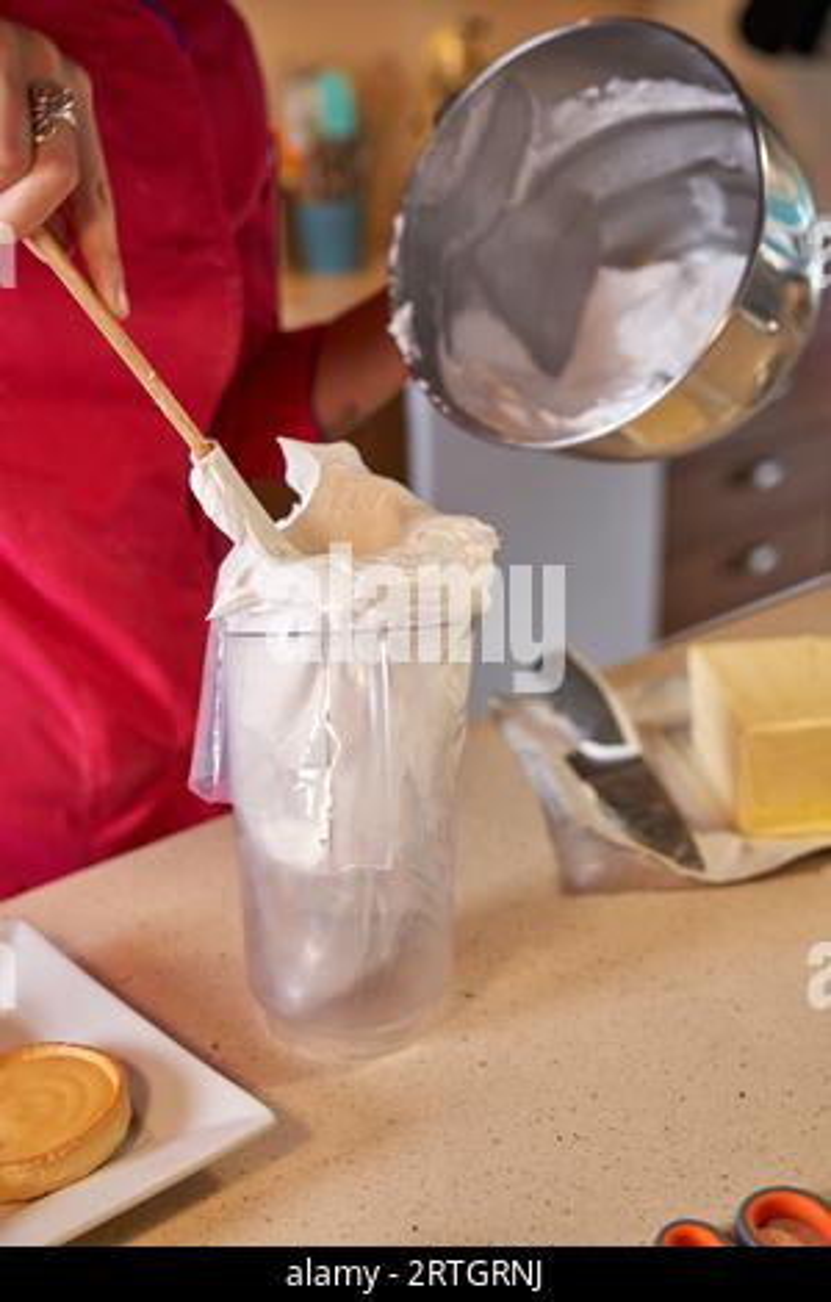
1. How far back from the lens is the piping bag located at (342,732)? Answer in m. Leave out the unit.
0.922
2. What's the depth of the wooden spatula located at (117,339) in this frame? Answer in m. Leave out the unit.
0.897
